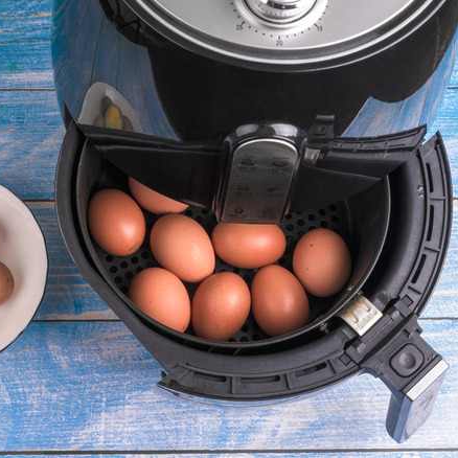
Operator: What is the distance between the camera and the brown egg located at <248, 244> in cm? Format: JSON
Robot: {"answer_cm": 63.0}
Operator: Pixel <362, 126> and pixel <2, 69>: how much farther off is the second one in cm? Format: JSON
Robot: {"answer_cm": 28.6}
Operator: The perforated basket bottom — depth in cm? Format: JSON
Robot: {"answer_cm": 66.7}
